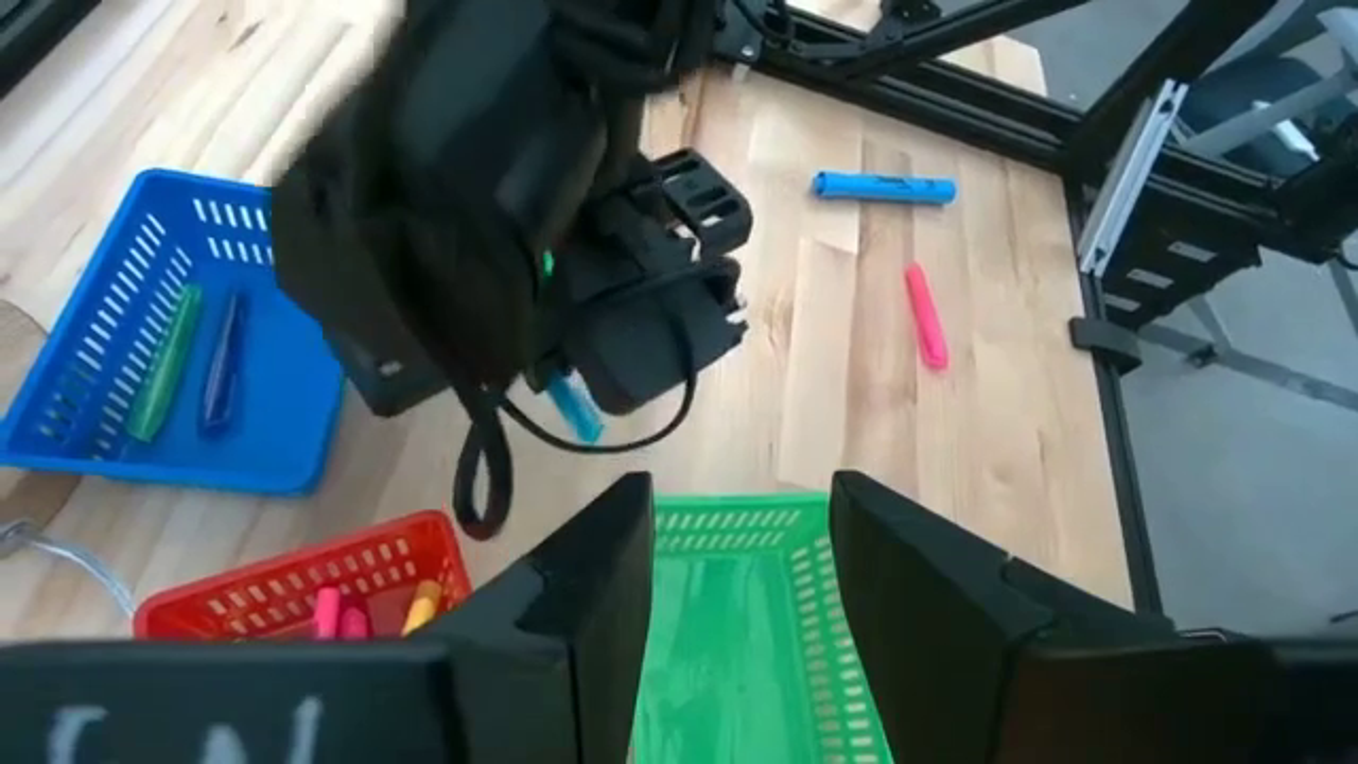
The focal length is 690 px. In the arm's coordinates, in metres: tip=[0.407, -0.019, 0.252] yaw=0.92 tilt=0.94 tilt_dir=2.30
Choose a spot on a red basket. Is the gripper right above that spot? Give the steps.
Red basket: pixel (319, 599)
Spot straight below the gripper: (570, 713)
Error right in the picture ≈ -0.113 m
Error up in the picture ≈ 0.037 m
Picture right, in the arm's axes = (cos(yaw), sin(yaw)) = (cos(0.92), sin(0.92)) = (0.606, 0.796)
Picture up, in the arm's axes = (-sin(yaw), cos(yaw)) = (-0.796, 0.606)
Move = error right * picture right + error up * picture up = -0.113 * (0.606, 0.796) + 0.037 * (-0.796, 0.606) = (-0.098, -0.068) m
Goal = tip + move = (0.407, -0.019) + (-0.098, -0.068) = (0.309, -0.087) m
Length of the move = sqrt((-0.098)^2 + (-0.068)^2) = 0.119 m
Lined up (within 0.02 m)? 0.119 >= 0.02, so no
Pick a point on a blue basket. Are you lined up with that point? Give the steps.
Blue basket: pixel (147, 349)
Spot straight below the gripper: (570, 713)
Error right in the picture ≈ -0.225 m
Error up in the picture ≈ 0.153 m
Picture right, in the arm's axes = (cos(yaw), sin(yaw)) = (cos(0.92), sin(0.92)) = (0.606, 0.796)
Picture up, in the arm's axes = (-sin(yaw), cos(yaw)) = (-0.796, 0.606)
Move = error right * picture right + error up * picture up = -0.225 * (0.606, 0.796) + 0.153 * (-0.796, 0.606) = (-0.258, -0.086) m
Goal = tip + move = (0.407, -0.019) + (-0.258, -0.086) = (0.149, -0.105) m
Length of the move = sqrt((-0.258)^2 + (-0.086)^2) = 0.272 m
Lined up (within 0.02 m)? 0.272 >= 0.02, so no
